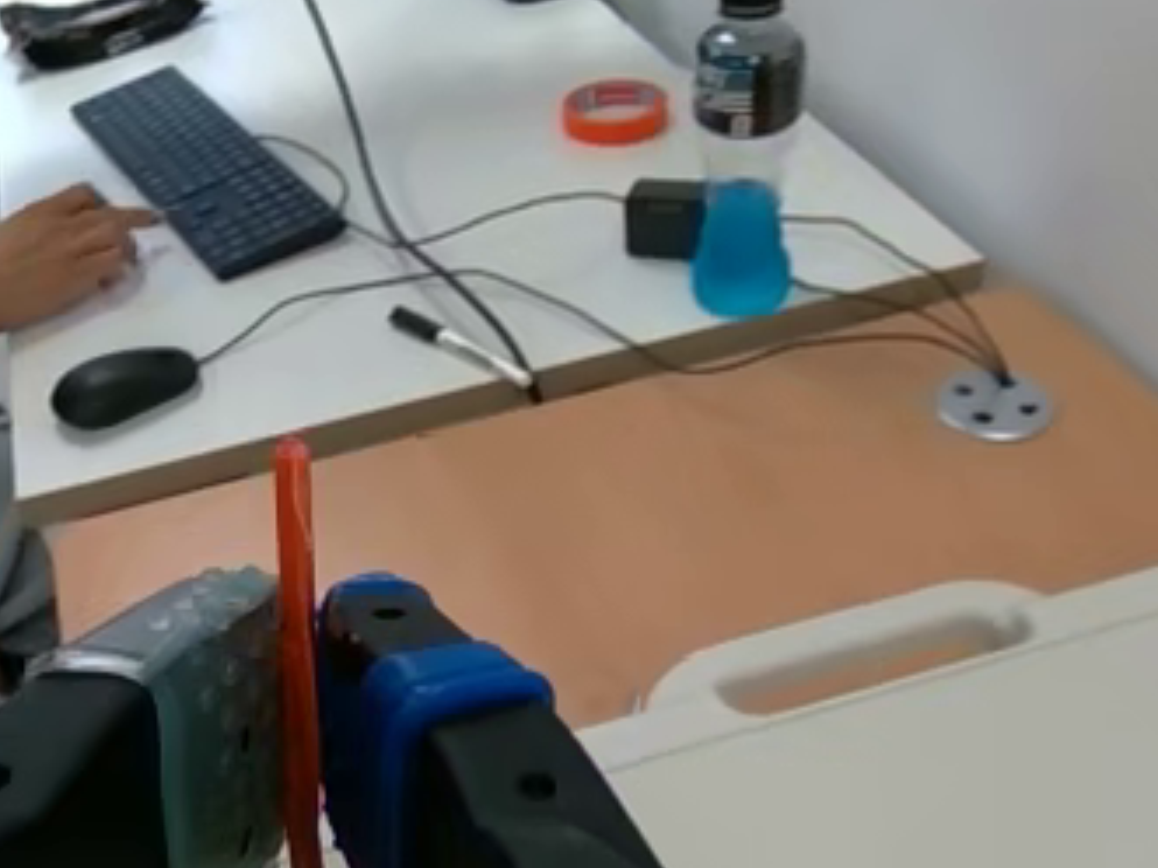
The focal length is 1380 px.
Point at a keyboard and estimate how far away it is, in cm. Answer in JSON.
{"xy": [194, 162], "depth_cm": 116.7}
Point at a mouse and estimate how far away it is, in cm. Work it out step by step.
Location: (117, 390)
Edges: (58, 409), (197, 362)
Apparent size = √((197 − 58)² + (409 − 362)²) = 147 px
Real size ≈ 10.0 cm
Distance = focal length × real size / apparent size = 1380 × 10.0 / 147 = 93.9 cm
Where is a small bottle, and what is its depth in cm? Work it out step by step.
Location: (753, 50)
Edges: (703, 142), (787, 144)
Apparent size = √((787 − 703)² + (144 − 142)²) = 84 px
Real size ≈ 5.3 cm
Distance = focal length × real size / apparent size = 1380 × 5.3 / 84 = 87.1 cm
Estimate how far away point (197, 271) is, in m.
1.064
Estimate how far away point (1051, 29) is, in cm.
85.6
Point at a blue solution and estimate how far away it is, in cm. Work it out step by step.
Location: (746, 250)
Edges: (743, 180), (743, 316)
Apparent size = 316 − 180 = 136 px
Real size ≈ 9.0 cm
Distance = focal length × real size / apparent size = 1380 × 9.0 / 136 = 91.3 cm
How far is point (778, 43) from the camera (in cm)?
81.5
